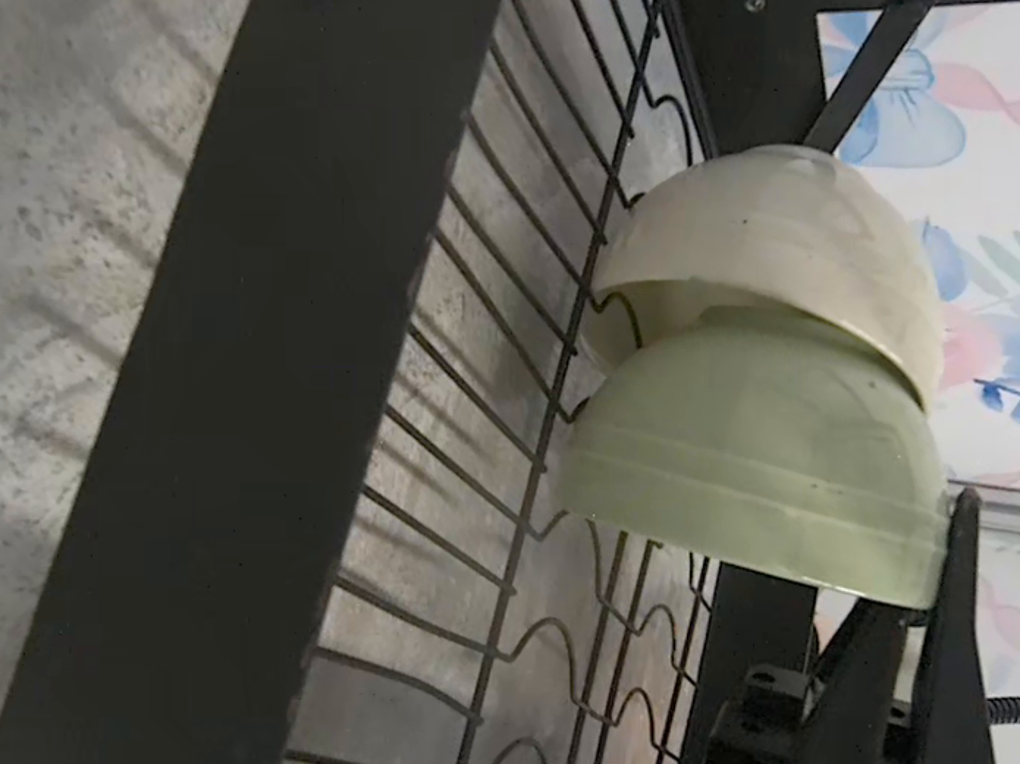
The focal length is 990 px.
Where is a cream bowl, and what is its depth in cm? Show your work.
Position in the image: (762, 248)
Opposite edges: (610, 239), (935, 288)
Span in the image = sqrt((935 - 610)^2 + (288 - 239)^2) = 329 px
Actual span ≈ 9.2 cm
Depth = focal length * actual span / span in the image = 990 * 9.2 / 329 = 27.7 cm
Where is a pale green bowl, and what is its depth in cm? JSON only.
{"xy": [746, 462], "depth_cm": 25.2}
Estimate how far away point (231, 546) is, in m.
0.127
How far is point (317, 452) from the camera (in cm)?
12.5
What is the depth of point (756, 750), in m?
0.300
